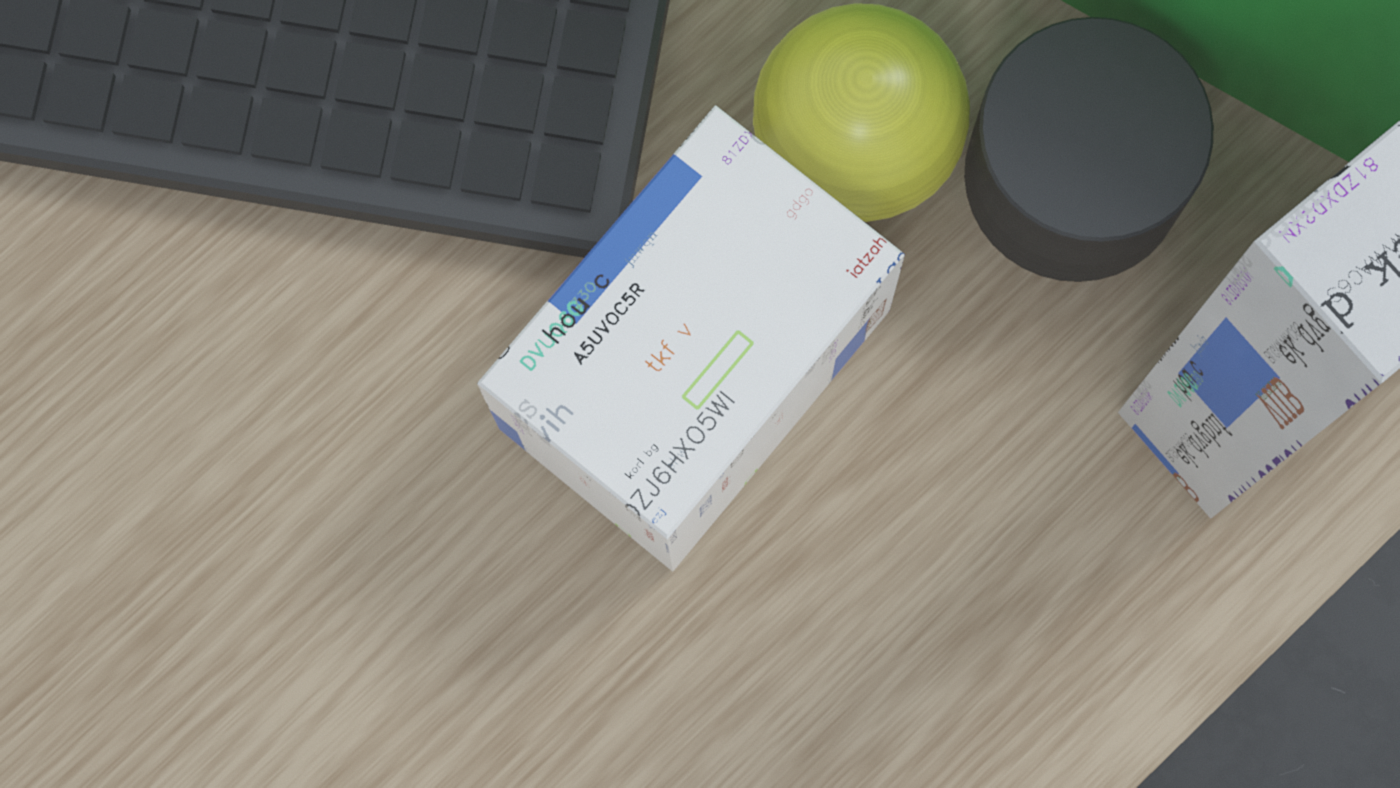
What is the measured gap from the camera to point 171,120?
675 mm

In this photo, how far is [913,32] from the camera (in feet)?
2.11

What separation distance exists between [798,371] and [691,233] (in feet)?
0.14

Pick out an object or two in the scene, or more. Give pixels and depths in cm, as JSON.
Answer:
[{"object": "box", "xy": [693, 337], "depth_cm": 61.6}]

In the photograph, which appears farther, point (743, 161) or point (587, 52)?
point (587, 52)

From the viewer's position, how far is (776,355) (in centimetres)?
61.4

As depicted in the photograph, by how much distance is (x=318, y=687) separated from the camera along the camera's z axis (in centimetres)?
66.2

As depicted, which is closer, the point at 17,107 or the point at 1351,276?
the point at 1351,276

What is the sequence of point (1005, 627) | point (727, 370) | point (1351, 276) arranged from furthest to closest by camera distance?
point (1005, 627) → point (727, 370) → point (1351, 276)

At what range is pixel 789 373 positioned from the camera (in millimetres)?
613

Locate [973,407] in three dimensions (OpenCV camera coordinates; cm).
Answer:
(7.3, 0.4, 67.5)

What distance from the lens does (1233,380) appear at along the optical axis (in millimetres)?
570

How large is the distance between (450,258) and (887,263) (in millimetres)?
131

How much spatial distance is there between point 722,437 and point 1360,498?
18.0 cm

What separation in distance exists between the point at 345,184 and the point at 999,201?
174 mm

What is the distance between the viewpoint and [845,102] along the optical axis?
63.4 centimetres

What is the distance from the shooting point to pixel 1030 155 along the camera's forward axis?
642mm

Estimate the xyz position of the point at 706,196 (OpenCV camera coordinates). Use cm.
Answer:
(0.2, -4.9, 62.2)
